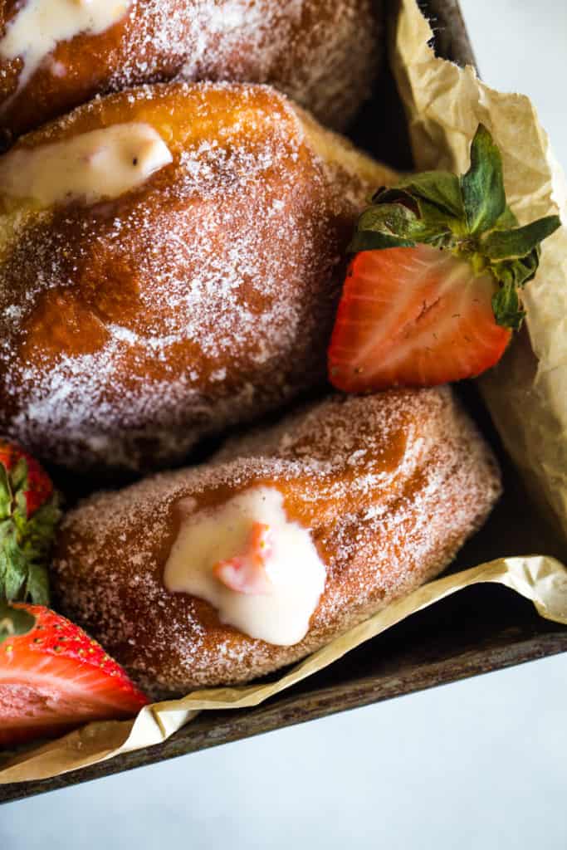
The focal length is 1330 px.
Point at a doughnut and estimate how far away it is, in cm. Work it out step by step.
Pixel: (276, 537)
Endpoints: (79, 622), (487, 449)
Apparent size = sqrt((487 - 79)^2 + (622 - 449)^2) = 443 px
True size: about 8.3 cm
Distance = focal length * true size / apparent size = 1330 * 8.3 / 443 = 24.9 cm
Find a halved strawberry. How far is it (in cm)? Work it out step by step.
Pixel: (435, 279)
Endpoints: (364, 391), (499, 153)
Apparent size = sqrt((499 - 364)^2 + (391 - 153)^2) = 274 px
True size: about 5.1 cm
Distance = focal length * true size / apparent size = 1330 * 5.1 / 274 = 24.8 cm
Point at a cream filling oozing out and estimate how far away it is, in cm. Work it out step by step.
Pixel: (281, 565)
Endpoints: (180, 507), (311, 613)
Apparent size = sqrt((311 - 180)^2 + (613 - 507)^2) = 169 px
True size: about 3.1 cm
Distance = focal length * true size / apparent size = 1330 * 3.1 / 169 = 24.4 cm
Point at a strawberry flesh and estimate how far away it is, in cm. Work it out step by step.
Pixel: (413, 321)
Endpoints: (330, 340), (491, 306)
Apparent size = sqrt((491 - 330)^2 + (340 - 306)^2) = 165 px
True size: about 3.1 cm
Distance = focal length * true size / apparent size = 1330 * 3.1 / 165 = 25.0 cm
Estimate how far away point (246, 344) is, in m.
0.26
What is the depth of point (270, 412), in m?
0.28
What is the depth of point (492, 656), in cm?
23.9
